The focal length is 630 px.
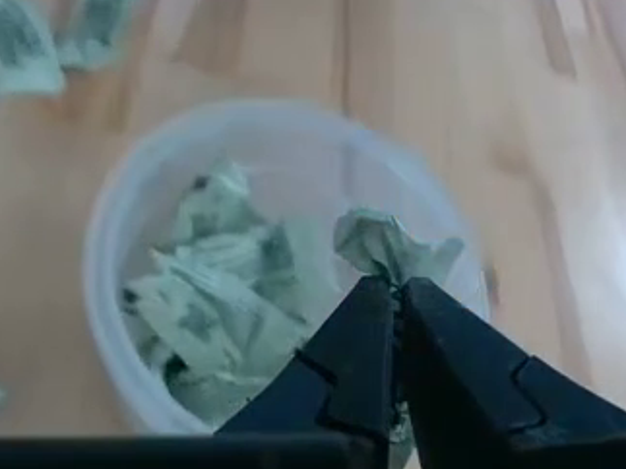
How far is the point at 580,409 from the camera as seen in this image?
0.204 ft

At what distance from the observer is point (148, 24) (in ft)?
0.986

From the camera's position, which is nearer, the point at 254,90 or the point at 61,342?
the point at 61,342

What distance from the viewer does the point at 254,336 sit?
18.9cm

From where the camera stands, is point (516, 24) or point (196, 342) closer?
point (196, 342)

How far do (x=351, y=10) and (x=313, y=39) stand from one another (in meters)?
0.040

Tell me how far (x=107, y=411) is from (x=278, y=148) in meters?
0.102

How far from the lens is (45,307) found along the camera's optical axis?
0.727ft

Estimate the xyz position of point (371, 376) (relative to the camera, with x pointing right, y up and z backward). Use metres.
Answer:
(0.007, -0.016, -0.071)

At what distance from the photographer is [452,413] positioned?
0.074 meters

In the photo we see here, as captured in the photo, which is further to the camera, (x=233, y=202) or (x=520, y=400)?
(x=233, y=202)

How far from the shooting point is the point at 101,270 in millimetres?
145

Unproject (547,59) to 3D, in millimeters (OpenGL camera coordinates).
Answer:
(153, 114, -399)

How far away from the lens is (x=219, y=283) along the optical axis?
0.601ft

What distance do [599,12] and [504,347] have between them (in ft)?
1.504

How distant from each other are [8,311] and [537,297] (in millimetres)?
222

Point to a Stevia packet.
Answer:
[398,252]

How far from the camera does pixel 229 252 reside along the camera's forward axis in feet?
0.614
